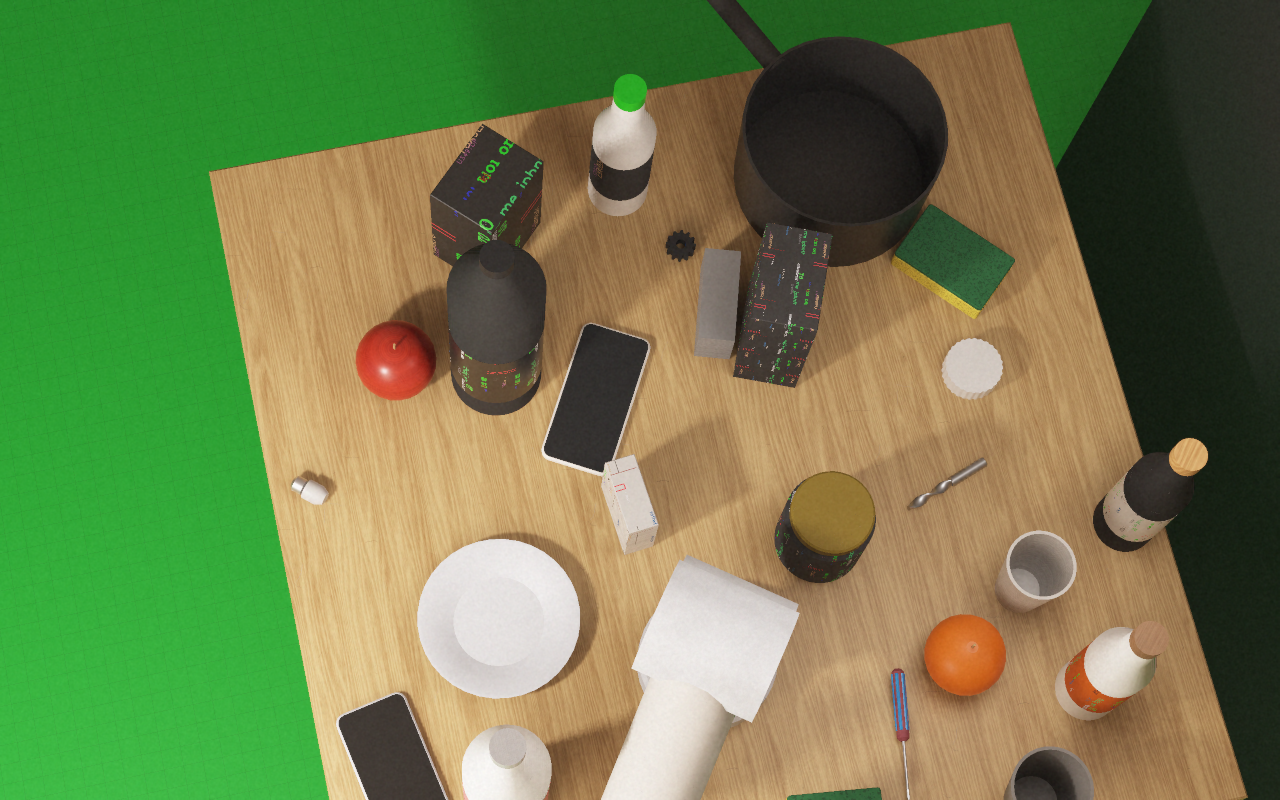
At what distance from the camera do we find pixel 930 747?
2.19 metres

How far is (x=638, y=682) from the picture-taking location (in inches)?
86.20

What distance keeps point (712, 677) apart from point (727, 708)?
0.04 metres

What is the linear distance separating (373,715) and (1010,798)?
0.59 m

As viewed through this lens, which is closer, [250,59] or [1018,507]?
[1018,507]

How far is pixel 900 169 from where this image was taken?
2.36 metres

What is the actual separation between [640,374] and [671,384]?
33mm

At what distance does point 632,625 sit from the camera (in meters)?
2.21

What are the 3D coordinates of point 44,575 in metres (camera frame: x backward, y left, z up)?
(-2.816, 0.718, -0.212)

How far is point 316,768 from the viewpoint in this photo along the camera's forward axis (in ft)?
9.07

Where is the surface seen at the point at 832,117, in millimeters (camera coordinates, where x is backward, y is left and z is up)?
(-2376, -196, 288)

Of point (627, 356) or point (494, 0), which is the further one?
point (494, 0)

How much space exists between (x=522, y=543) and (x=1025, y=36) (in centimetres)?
127.0

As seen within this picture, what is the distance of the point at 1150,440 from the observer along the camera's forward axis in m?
2.77

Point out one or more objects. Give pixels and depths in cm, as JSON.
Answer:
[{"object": "jar", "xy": [825, 527], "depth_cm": 213.2}]

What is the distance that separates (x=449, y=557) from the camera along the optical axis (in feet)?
7.21

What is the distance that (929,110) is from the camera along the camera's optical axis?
2.29 metres

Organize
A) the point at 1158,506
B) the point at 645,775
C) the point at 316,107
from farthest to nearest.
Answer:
the point at 316,107, the point at 1158,506, the point at 645,775
